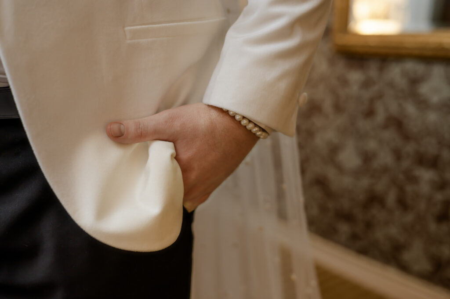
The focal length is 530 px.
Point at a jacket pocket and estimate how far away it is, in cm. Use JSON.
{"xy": [172, 29], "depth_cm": 57.5}
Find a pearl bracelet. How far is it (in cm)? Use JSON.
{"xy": [248, 124], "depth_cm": 58.7}
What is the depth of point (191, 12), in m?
0.590
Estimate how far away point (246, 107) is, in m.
0.572
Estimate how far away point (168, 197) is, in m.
0.540
